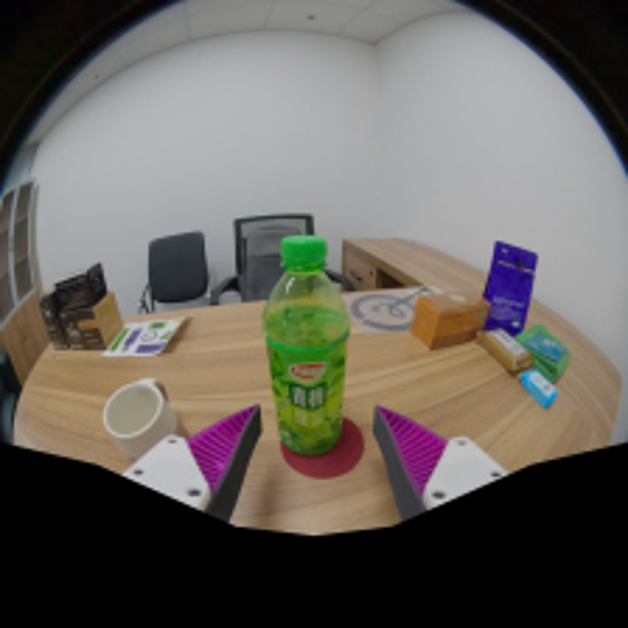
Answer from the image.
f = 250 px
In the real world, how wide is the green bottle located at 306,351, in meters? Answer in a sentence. Edge to edge, the green bottle located at 306,351 spans 0.054 m.
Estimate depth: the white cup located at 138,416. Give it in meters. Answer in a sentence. The camera sees the white cup located at 138,416 at a depth of 0.192 m.
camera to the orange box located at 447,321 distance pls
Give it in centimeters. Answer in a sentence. The orange box located at 447,321 has a depth from the camera of 35.8 cm.
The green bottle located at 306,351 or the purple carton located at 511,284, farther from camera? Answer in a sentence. Given the green bottle located at 306,351 and the purple carton located at 511,284, the farther one from the lens is the purple carton.
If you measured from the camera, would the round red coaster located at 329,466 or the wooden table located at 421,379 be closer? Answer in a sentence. For the round red coaster located at 329,466 versus the wooden table located at 421,379, closer to the camera is the round red coaster.
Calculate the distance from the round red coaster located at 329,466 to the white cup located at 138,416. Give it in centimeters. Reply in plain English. Straight-line distance, the round red coaster located at 329,466 to the white cup located at 138,416: 20.8 cm.
